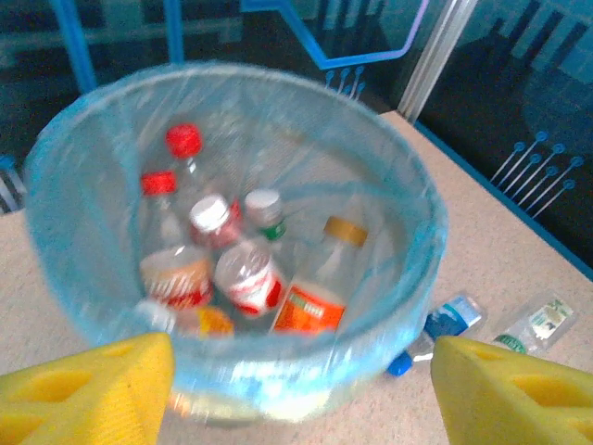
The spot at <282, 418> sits 19.9 cm from the camera.
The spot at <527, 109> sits 66.1 cm from the camera.
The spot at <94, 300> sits 17.0 cm from the camera.
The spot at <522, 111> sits 66.9 cm from the camera.
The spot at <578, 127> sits 60.4 cm from the camera.
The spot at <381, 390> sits 44.4 cm from the camera.
